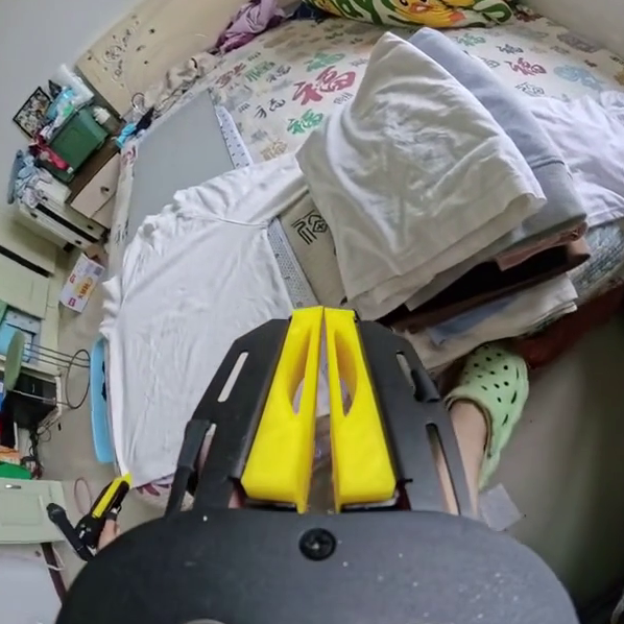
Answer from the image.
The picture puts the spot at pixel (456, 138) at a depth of 27 centimetres.
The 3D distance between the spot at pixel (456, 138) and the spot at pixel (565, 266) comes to 23 centimetres.
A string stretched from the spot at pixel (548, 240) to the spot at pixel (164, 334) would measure 72 centimetres.
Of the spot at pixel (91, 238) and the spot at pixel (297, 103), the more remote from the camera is the spot at pixel (91, 238).
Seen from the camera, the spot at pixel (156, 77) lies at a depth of 148 centimetres.
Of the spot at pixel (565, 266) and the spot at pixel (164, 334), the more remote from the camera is the spot at pixel (164, 334).
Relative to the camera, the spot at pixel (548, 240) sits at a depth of 27 centimetres.
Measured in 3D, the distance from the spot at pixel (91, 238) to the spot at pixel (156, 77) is 127 centimetres.
